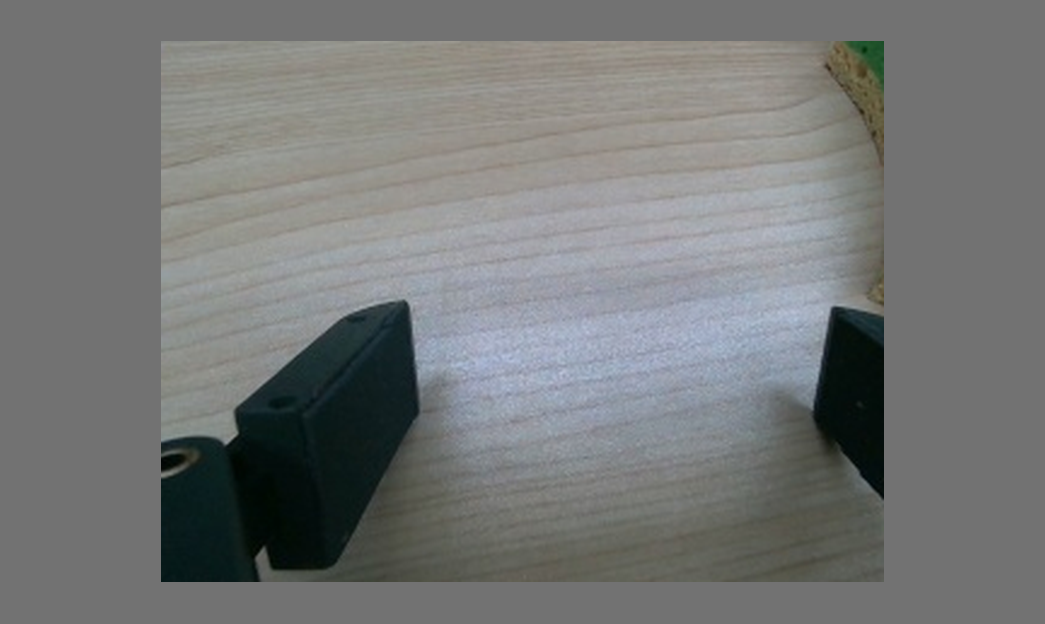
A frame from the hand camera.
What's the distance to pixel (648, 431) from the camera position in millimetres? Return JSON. {"estimate_mm": 102}
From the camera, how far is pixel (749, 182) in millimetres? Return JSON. {"estimate_mm": 127}
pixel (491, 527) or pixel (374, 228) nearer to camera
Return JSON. {"estimate": "pixel (491, 527)"}
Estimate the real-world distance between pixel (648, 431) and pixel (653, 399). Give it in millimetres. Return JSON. {"estimate_mm": 6}
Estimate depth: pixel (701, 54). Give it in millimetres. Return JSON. {"estimate_mm": 150}
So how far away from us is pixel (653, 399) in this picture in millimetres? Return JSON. {"estimate_mm": 104}
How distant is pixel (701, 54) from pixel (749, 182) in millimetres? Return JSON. {"estimate_mm": 50}
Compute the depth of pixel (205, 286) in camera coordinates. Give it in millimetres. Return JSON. {"estimate_mm": 124}
